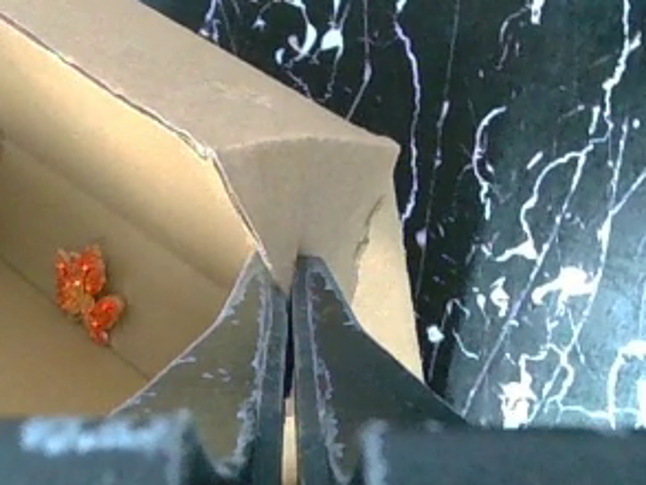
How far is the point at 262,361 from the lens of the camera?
0.320ft

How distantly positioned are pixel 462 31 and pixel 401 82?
3.0 cm

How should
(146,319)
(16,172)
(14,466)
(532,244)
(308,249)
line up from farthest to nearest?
(16,172)
(146,319)
(532,244)
(308,249)
(14,466)

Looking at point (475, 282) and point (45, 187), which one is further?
point (45, 187)

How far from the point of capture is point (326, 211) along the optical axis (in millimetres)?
143

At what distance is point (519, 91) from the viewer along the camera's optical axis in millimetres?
295

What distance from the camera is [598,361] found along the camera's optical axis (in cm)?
29.9

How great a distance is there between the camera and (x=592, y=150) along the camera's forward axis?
0.940 ft

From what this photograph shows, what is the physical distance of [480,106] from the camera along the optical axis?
30.2 centimetres

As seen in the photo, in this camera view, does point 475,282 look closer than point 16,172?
Yes

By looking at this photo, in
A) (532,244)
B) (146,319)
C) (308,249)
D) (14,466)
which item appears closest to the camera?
(14,466)

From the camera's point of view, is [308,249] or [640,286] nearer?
[308,249]

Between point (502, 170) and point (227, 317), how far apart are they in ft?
0.683

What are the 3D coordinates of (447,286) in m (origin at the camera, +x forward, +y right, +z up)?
(0.321, 0.045, -0.016)

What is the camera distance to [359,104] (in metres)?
0.325

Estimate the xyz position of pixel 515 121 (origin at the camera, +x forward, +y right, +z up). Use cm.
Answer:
(29.7, 6.6, 4.2)

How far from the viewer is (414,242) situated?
32.5 centimetres

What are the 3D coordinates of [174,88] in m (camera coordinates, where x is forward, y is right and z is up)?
(0.145, -0.025, 0.026)

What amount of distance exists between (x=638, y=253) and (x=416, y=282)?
3.17 inches

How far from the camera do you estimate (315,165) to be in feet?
0.458

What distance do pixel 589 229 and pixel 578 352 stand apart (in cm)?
4.3

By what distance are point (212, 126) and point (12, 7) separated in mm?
60

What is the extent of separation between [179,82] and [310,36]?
0.623ft
